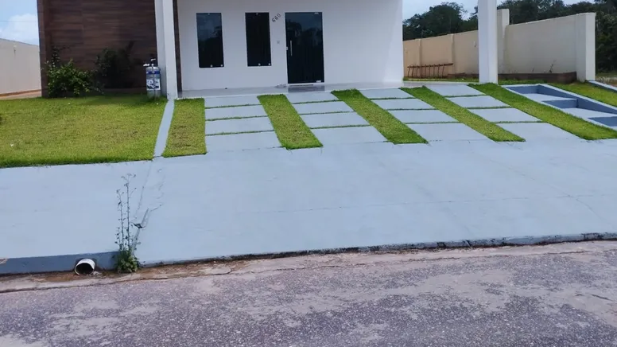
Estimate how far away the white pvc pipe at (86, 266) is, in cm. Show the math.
Edges: (74, 266), (96, 266)
Real span ~ 18.8 cm
Span in the image = 96 - 74 = 22 px
Focal length ~ 590 px
Depth = focal length * real span / span in the image = 590 * 18.8 / 22 = 504.2 cm
